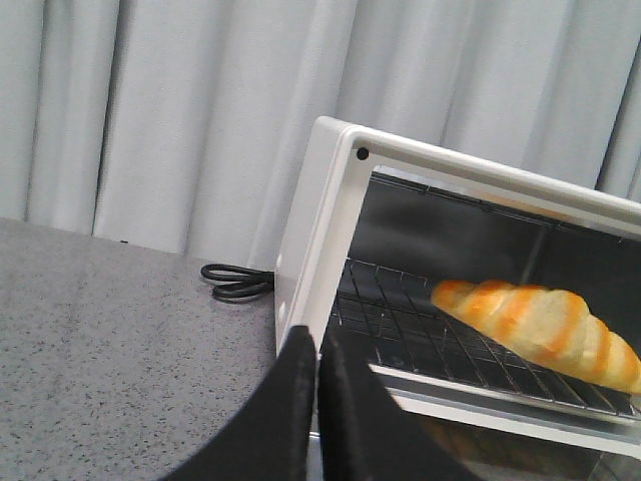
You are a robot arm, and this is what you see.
From the lens, the surface at (53, 35) is about 0.543 meters away.
From the lens, the surface at (240, 173) is about 0.591 meters away.
From the lens, the surface at (390, 282) is about 0.573 meters away.
From the lens, the surface at (285, 204) is about 0.589 meters away.
From the lens, the surface at (502, 42) is about 0.521 meters away.
